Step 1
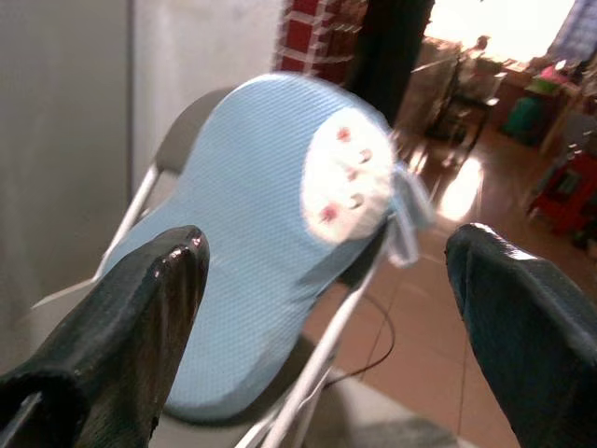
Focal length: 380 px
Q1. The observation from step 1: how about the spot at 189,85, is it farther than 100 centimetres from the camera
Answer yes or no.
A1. no

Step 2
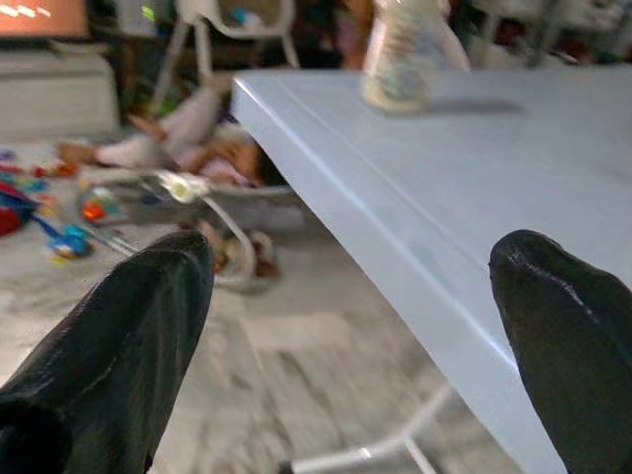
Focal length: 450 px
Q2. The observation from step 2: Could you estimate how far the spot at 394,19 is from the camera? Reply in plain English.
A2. The camera sees the spot at 394,19 at a depth of 35.7 centimetres.

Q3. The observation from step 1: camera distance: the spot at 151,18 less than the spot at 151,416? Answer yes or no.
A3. no

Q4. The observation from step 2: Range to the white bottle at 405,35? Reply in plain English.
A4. By my estimate, the white bottle at 405,35 is 36.2 centimetres from the camera.

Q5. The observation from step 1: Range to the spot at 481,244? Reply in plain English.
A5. Relative to the camera, the spot at 481,244 sits at a depth of 8.7 centimetres.

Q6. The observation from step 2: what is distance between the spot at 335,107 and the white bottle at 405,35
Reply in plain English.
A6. As the crow flies, the spot at 335,107 to the white bottle at 405,35 is 8.5 centimetres.

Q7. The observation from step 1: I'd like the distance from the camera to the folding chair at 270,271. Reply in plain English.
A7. The depth at the folding chair at 270,271 is 44.7 centimetres.

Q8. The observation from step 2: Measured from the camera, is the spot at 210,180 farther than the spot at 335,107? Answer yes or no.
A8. yes

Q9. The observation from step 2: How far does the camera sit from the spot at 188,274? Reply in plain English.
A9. The spot at 188,274 appears at a camera distance of 8.6 centimetres.

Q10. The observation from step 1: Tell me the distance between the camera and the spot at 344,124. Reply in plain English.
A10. The image puts the spot at 344,124 at a depth of 46.0 centimetres.

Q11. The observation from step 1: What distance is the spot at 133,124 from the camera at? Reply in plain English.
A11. The spot at 133,124 has a depth from the camera of 79.0 centimetres.

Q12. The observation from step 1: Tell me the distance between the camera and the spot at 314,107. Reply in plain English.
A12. The camera is separated from the spot at 314,107 by 47.3 centimetres.

